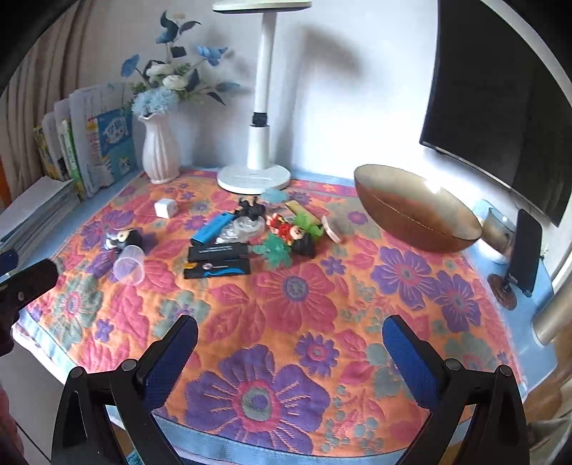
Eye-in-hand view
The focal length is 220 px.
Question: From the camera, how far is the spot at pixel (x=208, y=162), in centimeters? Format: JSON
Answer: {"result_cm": 54.8}

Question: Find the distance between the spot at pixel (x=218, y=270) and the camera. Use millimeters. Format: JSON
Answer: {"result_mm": 240}

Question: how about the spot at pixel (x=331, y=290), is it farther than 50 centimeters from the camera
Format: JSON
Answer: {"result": false}

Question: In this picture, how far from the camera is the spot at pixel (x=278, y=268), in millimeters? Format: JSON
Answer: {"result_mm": 268}

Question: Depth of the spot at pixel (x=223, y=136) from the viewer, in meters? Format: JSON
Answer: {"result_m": 0.499}

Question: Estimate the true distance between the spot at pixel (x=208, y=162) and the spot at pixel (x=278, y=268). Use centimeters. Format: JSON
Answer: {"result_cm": 44.3}

